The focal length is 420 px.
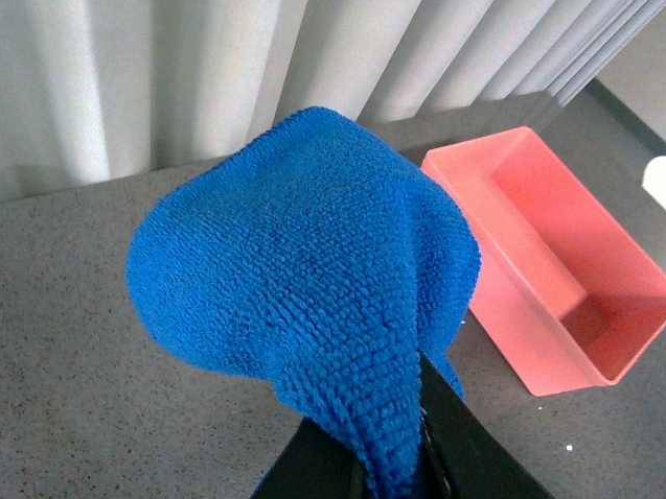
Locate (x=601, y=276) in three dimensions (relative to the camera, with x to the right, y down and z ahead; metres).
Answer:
(0.388, 0.039, 0.597)

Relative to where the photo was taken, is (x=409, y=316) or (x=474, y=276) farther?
(x=474, y=276)

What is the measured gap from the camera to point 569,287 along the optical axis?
61.6 cm

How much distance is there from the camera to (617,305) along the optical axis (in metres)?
0.586

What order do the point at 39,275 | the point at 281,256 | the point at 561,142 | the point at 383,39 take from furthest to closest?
the point at 561,142, the point at 383,39, the point at 39,275, the point at 281,256

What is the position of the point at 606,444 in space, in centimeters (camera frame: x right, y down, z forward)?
(33.0, 23.5, 49.4)

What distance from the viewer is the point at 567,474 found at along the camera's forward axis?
0.453 meters

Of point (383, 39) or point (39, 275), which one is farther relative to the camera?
point (383, 39)

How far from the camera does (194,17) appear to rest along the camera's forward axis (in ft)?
1.288

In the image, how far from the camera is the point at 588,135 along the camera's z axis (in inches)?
37.96

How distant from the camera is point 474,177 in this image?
2.204ft

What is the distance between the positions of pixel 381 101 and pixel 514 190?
259 mm

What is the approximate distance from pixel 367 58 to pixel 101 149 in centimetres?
32.9

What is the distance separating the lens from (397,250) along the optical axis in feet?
0.294

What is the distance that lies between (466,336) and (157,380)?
0.351m

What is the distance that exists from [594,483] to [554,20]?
70.8cm

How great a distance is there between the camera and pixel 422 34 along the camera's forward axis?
0.569 metres

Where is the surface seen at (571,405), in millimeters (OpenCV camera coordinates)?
(294, 193, 507)

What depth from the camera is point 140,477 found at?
12.77 inches

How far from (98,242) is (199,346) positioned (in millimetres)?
388

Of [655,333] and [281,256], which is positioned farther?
[655,333]

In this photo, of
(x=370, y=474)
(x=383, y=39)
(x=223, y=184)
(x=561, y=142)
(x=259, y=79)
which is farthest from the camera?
(x=561, y=142)

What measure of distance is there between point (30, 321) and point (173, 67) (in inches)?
11.07
